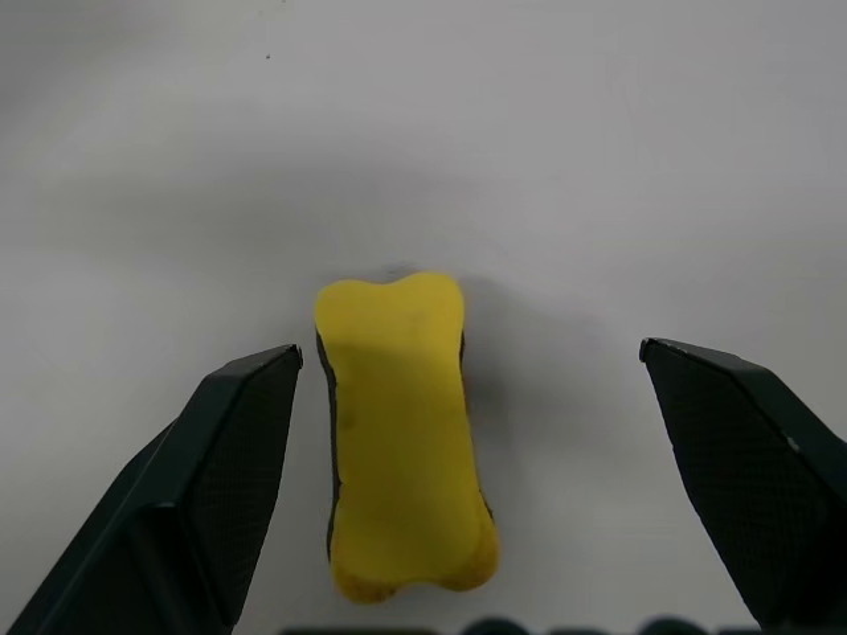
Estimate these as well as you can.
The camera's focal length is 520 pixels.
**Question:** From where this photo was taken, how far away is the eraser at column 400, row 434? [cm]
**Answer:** Maybe 11.5 cm.

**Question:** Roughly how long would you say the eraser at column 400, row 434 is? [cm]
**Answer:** Looks like 6.8 cm.

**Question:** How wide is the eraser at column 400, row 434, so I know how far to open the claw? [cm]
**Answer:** 3.1 cm

